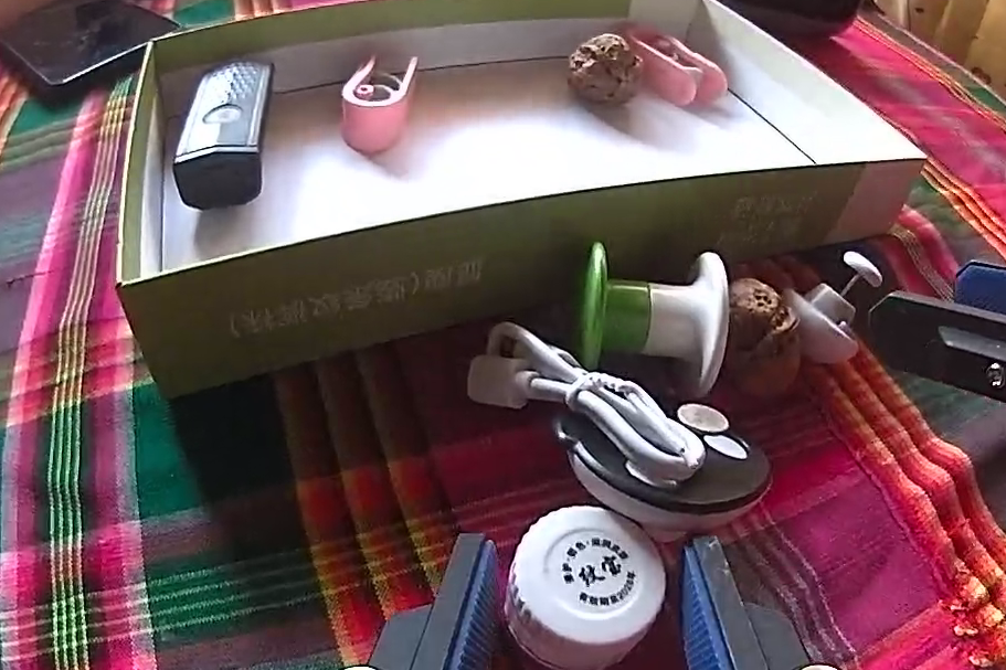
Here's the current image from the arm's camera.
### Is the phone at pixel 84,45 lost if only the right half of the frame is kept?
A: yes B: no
A

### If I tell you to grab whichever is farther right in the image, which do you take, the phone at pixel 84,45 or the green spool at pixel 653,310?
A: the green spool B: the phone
A

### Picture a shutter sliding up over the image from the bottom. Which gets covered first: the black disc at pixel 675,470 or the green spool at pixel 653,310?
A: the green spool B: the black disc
B

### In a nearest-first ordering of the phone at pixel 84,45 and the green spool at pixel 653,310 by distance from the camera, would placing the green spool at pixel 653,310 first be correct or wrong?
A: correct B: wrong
A

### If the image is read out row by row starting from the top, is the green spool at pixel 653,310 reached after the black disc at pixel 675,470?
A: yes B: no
B

